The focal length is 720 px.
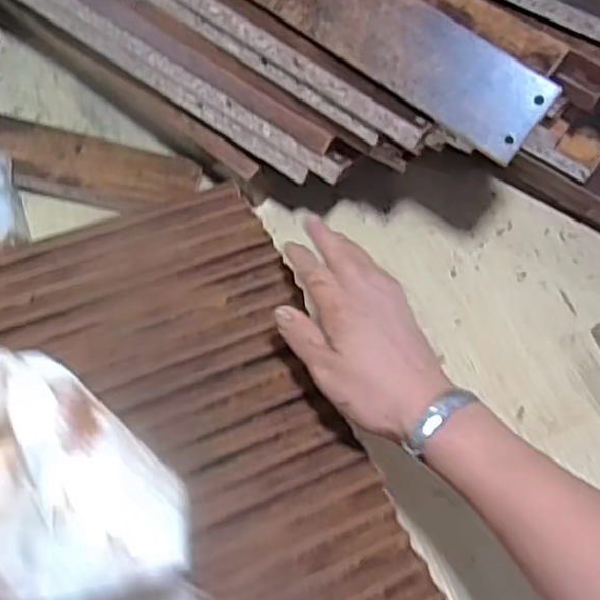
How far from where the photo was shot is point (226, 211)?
1.831 feet

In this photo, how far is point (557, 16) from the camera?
0.549 metres

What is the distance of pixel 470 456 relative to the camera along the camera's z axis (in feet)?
1.273

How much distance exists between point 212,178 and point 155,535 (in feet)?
1.275

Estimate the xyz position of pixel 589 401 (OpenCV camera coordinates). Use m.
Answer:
(0.224, 0.079, 0.585)

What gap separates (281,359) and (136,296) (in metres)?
0.115

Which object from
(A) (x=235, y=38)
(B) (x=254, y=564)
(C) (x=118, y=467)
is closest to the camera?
(C) (x=118, y=467)

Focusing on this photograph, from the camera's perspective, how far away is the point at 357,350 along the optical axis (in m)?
0.438

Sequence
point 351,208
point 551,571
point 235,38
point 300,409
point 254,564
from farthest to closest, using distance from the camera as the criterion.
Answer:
point 351,208
point 235,38
point 300,409
point 254,564
point 551,571

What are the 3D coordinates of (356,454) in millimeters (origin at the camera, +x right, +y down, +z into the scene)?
(36, 100, 478)

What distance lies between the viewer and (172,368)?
490 mm

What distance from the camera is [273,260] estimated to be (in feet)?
1.799

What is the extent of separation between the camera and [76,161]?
61.5 cm

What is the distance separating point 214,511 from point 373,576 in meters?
0.104

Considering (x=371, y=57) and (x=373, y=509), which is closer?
(x=373, y=509)

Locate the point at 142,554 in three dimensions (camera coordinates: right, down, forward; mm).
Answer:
(-64, 103, 293)

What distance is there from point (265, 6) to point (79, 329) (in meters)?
0.276

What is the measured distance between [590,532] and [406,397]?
117 millimetres

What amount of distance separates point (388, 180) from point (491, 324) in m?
0.156

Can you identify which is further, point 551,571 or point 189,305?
point 189,305

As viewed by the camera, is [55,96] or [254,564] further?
[55,96]

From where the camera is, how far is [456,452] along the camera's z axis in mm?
393

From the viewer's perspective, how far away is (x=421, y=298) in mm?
617
